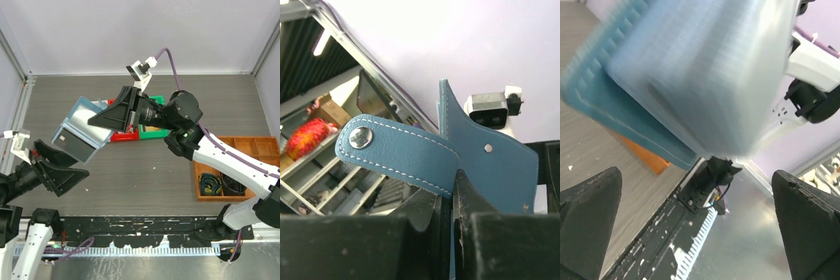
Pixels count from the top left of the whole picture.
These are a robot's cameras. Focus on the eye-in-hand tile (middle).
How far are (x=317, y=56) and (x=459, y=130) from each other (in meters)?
4.157

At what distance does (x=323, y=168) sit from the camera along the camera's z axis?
3763mm

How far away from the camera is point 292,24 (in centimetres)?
287.3

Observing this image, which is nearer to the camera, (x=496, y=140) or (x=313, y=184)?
(x=496, y=140)

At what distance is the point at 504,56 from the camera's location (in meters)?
0.583

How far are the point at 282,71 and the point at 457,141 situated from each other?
12.693 feet

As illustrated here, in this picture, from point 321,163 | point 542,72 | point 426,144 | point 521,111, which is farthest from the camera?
point 321,163

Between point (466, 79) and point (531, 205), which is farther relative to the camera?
point (466, 79)

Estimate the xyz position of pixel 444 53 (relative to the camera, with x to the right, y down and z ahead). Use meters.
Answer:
(0.065, -0.221, 0.647)

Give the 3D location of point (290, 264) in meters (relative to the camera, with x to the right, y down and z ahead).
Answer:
(-0.016, 0.015, 0.032)

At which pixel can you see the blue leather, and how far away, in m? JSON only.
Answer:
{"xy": [494, 166], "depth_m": 0.167}

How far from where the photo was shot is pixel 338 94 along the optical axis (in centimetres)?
445.7

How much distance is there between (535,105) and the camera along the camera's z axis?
2.003ft

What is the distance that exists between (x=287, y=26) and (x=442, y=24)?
109.56 inches

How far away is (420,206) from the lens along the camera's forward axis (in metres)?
0.088

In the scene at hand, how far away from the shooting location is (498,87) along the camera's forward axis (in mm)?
629

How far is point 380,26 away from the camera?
2.251 feet

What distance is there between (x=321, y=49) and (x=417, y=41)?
11.375 ft
